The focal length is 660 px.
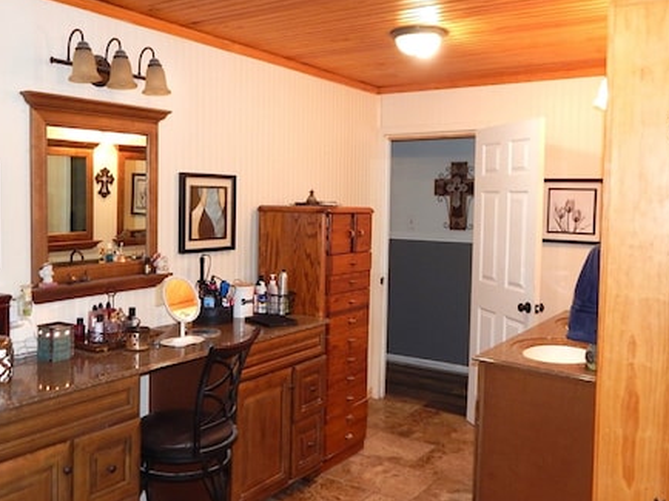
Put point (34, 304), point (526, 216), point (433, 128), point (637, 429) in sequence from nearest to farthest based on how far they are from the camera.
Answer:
point (637, 429), point (34, 304), point (526, 216), point (433, 128)

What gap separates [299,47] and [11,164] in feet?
6.03

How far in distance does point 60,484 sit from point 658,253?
219 cm

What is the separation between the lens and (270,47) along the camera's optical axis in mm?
3823

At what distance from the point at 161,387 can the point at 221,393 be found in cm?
35

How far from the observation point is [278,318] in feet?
11.8

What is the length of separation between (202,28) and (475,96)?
2199mm

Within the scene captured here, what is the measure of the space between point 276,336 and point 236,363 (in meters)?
0.48

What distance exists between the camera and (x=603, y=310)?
2344mm

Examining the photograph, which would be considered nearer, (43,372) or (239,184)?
(43,372)

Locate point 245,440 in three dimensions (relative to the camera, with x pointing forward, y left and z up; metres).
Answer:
(3.19, 0.43, -0.92)

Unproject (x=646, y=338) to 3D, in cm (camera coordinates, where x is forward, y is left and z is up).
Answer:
(227, -104, -29)

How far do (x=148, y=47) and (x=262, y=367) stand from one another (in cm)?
170

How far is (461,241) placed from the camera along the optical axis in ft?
20.0

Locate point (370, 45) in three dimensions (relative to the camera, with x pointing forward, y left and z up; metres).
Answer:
(3.76, -0.21, 1.18)

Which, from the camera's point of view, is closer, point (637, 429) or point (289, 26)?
point (637, 429)

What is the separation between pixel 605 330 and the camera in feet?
7.70

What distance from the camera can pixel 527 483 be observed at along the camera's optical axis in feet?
9.48

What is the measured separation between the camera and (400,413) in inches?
195

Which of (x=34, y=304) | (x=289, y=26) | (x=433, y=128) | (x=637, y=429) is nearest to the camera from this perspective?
(x=637, y=429)

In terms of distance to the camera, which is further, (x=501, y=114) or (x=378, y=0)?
(x=501, y=114)

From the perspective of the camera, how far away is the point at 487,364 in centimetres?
299

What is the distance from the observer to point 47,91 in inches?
108
